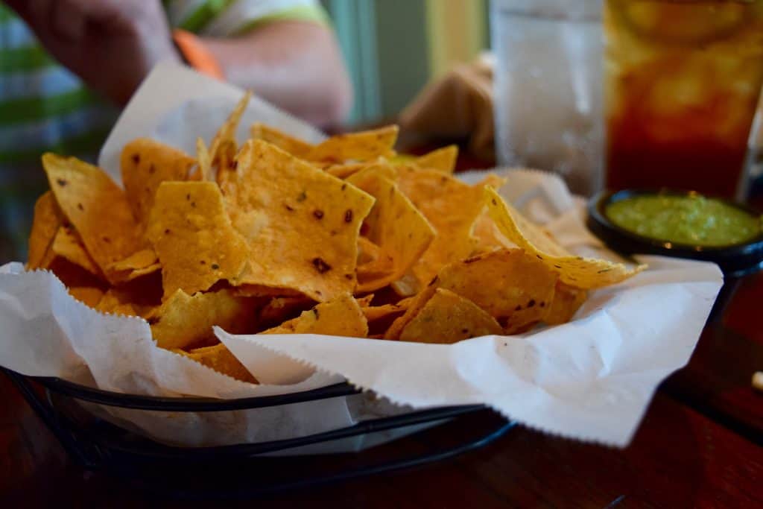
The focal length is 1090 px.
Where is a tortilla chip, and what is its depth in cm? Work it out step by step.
Pixel: (553, 250)
Edge pixels: (487, 209), (617, 282)
Apparent size = √((617 - 487)² + (282 - 209)²) = 149 px
Real size ≈ 6.5 cm
Distance from the camera = focal length · real size / apparent size = 1090 · 6.5 / 149 = 47.6 cm
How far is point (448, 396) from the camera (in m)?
0.425
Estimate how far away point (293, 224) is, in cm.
50.2
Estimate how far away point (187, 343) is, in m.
0.468
